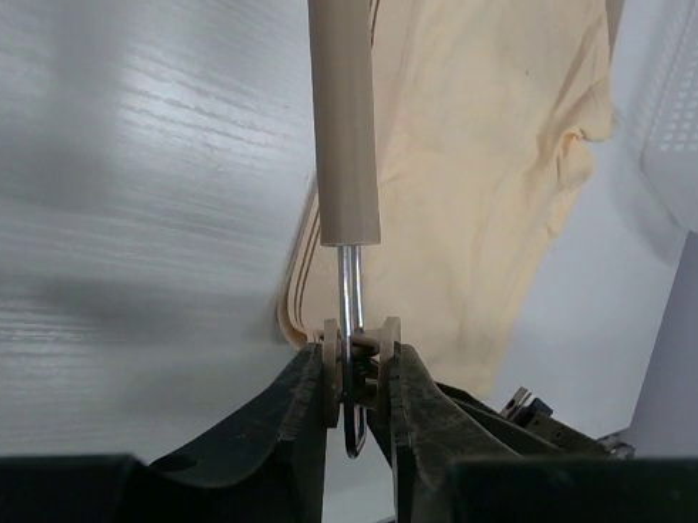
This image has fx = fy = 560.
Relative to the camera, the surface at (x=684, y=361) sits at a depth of 74 centimetres.
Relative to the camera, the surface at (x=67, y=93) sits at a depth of 17 centimetres.
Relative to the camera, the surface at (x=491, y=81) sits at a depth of 32 centimetres.
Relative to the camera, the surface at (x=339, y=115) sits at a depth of 13 centimetres.
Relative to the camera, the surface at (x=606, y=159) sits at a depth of 46 centimetres.
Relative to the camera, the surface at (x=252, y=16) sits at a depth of 20 centimetres.
